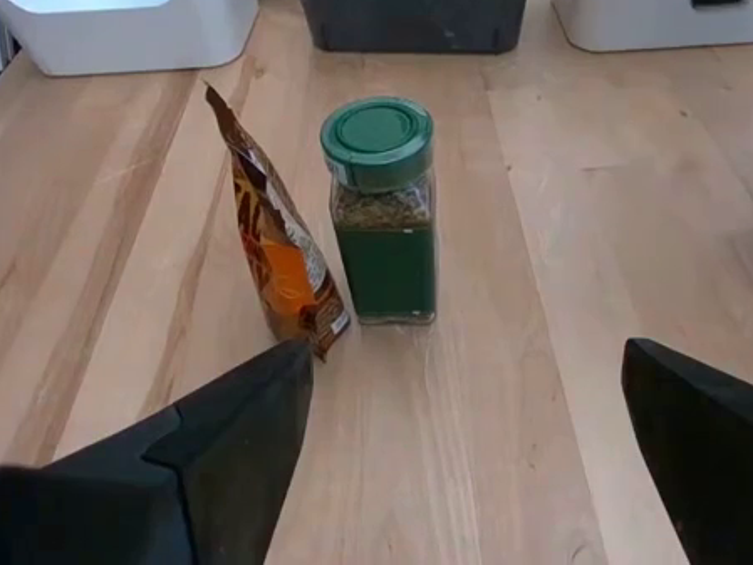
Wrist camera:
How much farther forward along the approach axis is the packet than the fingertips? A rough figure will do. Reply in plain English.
The approach depth from the fingertips to the packet is about 104 mm.
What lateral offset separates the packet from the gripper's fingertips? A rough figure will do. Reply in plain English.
To be in line with the packet, the fingertips should slide 64 mm to the left.
